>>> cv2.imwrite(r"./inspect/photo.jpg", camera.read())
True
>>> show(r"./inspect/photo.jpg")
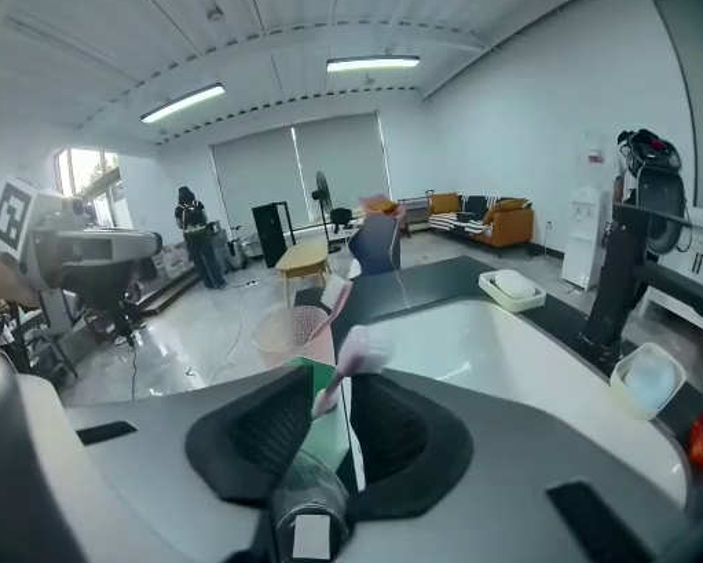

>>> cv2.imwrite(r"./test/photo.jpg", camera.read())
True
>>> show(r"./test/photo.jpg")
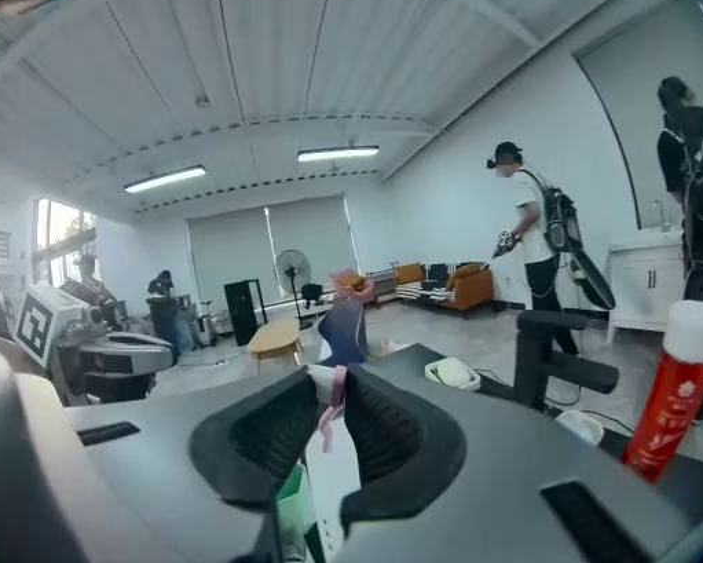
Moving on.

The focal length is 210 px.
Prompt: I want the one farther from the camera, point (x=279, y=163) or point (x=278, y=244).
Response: Looks like point (x=278, y=244).

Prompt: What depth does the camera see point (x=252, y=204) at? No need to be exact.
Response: 12 feet or so.

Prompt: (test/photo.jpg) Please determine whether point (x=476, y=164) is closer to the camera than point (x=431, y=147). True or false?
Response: true

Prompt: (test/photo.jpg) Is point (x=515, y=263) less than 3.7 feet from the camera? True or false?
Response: false

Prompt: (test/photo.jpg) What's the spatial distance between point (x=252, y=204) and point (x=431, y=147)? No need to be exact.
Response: They're about 12 feet apart.

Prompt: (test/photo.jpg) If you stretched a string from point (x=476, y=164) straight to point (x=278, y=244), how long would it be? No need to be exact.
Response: Looks like 12 feet.

